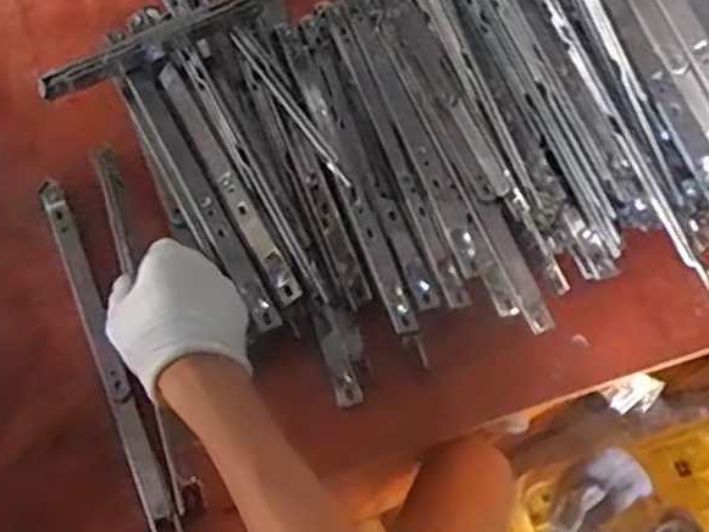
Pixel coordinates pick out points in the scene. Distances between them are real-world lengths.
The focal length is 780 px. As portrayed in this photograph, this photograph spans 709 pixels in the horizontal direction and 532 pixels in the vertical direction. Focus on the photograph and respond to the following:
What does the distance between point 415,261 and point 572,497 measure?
1.310 feet

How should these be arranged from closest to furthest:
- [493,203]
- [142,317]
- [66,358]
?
[142,317] → [66,358] → [493,203]

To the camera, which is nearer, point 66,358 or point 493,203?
point 66,358

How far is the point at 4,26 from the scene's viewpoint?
2.190 ft

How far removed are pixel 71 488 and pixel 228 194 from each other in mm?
239

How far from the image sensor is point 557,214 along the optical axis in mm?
615

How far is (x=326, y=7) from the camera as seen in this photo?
71.1 cm

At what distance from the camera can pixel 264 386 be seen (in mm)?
568

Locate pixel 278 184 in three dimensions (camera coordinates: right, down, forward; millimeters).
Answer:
(-60, -65, 614)

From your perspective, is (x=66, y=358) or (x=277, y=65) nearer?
(x=66, y=358)

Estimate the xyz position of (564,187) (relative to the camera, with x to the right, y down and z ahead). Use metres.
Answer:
(0.164, -0.062, 0.625)

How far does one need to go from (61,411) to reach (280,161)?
0.840 feet

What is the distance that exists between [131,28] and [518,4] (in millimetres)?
327

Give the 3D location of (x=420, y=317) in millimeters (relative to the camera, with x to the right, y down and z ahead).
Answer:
(50, 40, 601)

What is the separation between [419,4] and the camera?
0.677 m

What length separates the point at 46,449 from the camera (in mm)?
525

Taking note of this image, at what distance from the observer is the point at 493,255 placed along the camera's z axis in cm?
61.1

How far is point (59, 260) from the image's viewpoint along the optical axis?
1.955ft

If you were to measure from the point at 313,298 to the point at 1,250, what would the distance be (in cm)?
25.3

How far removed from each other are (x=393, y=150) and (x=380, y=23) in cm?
12.6

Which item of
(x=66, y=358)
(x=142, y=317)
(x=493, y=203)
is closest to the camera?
(x=142, y=317)

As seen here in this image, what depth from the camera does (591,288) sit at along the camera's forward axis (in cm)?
62.9

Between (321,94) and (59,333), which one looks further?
(321,94)
